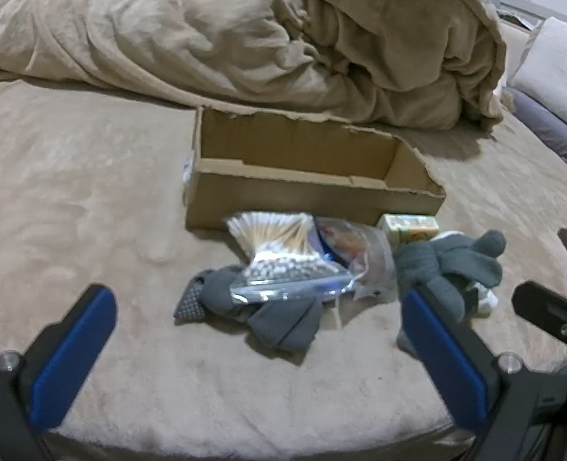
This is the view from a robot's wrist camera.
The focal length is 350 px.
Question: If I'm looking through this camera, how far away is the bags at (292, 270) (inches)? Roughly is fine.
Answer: 10 inches.

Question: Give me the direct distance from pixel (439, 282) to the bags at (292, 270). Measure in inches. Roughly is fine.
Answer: 5 inches.

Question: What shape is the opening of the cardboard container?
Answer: A long rectangle

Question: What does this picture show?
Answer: Two blue-padded gripper fingers reach toward an open cardboard box, clear plastic bags, a small carton and dark grey fabric items on a soft beige cover, with a bunched-up blanket behind them.

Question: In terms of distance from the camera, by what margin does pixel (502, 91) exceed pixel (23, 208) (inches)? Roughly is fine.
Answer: 32 inches.

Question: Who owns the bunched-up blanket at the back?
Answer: Can't tell from the photo

